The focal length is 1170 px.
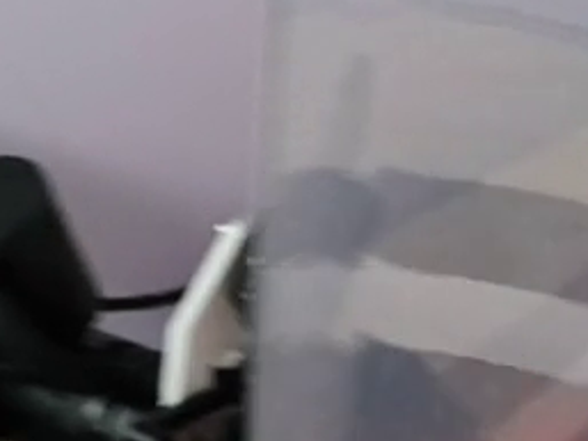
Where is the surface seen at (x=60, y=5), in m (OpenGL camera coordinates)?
(-0.149, 0.138, -0.736)

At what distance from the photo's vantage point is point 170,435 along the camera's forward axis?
35.5 cm

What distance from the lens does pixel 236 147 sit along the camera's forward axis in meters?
0.82

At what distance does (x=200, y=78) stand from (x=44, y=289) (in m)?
0.41

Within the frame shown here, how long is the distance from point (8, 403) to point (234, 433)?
0.11 meters

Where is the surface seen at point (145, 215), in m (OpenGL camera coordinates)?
(-0.106, 0.004, -0.826)

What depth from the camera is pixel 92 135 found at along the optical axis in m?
0.79

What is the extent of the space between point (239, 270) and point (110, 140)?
444 millimetres

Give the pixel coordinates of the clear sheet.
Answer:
(451, 343)

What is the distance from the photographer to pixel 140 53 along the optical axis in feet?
2.52

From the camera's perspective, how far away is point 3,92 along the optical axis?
0.75m

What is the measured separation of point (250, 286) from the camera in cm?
37.4

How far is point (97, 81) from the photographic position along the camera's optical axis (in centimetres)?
76.8

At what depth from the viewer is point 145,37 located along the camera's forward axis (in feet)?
2.51

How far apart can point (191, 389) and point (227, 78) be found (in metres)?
0.44
